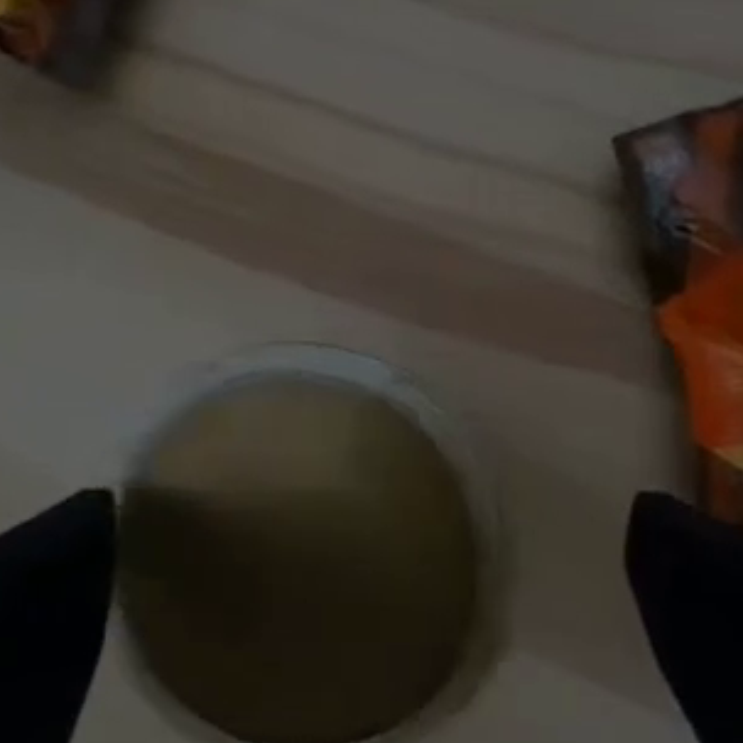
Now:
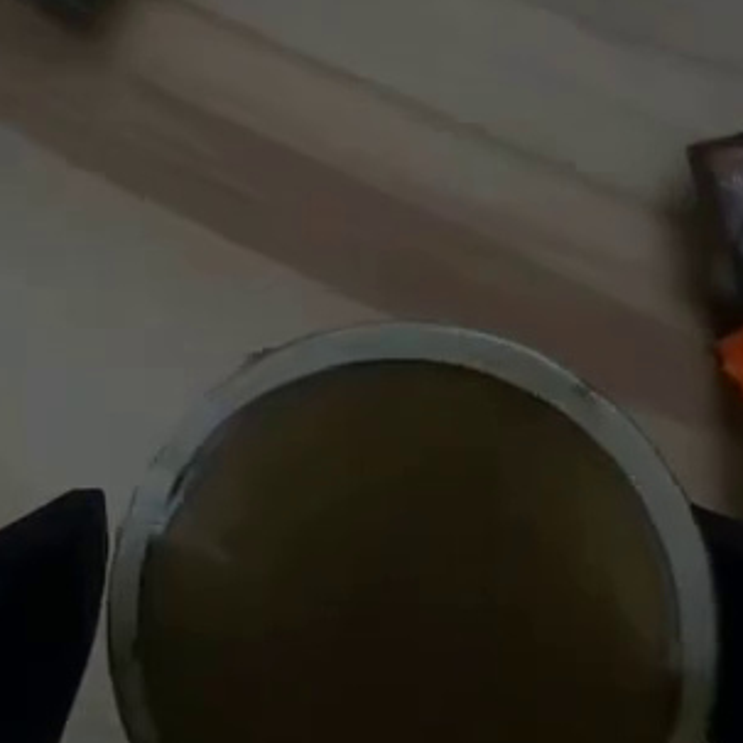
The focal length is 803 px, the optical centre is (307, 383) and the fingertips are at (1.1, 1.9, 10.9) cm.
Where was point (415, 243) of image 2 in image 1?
[389, 248]
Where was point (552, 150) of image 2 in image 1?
[503, 153]
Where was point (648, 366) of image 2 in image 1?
[596, 336]
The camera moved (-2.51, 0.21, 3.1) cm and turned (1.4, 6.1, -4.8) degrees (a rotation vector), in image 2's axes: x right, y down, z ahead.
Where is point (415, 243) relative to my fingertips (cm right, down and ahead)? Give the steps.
In image 1: (389, 248)
Lens distortion: small
With the camera's turn undone = (389, 248) rotated by (-1.4, -6.1, 4.8) degrees = (313, 273)
Disparity in x = 313 - 415 = -102 px
Pixels from centre = 313 - 307 = 6 px
Depth = (focal length * move right - pixels from centre * move ahead) / disparity = (803 * (-2.51) - 6 * 3.1) / (-102) = (-2015.53 - 18.6) / (-102) = -2034.13 / (-102) = 19.9 cm
Right of the camera = (x - centre x) * depth / focal length = (415 - 307) * 19.9 / 803 = 2.7 cm
Down from the camera = (y - centre y) * depth / focal length = (243 - 383) * 19.9 / 803 = -3.5 cm
Offset = (right, down, depth) - fingertips = (2.7, -3.5, 19.9) - (1.1, 1.9, 10.9) = (1.6, -5.4, 9.0) cm
Between the fingers? no
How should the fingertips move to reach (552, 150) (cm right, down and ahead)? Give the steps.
In image 1: (503, 153)
Lens distortion: small
With the camera's turn undone = (503, 153) rotated by (-1.4, -6.1, 4.8) degrees = (431, 192)
Disparity in x = 431 - 552 = -121 px
Pixels from centre = 431 - 307 = 124 px
Depth = (focal length * move right - pixels from centre * move ahead) / disparity = (803 * (-2.51) - 124 * 3.1) / (-121) = (-2015.53 - 384.4) / (-121) = -2399.93 / (-121) = 19.8 cm
Right of the camera = (x - centre x) * depth / focal length = (552 - 307) * 19.8 / 803 = 6.0 cm
Down from the camera = (y - centre y) * depth / focal length = (150 - 383) * 19.8 / 803 = -5.7 cm
Offset = (right, down, depth) - fingertips = (6.0, -5.7, 19.8) - (1.1, 1.9, 10.9) = (4.9, -7.6, 8.9) cm
Between the fingers? no
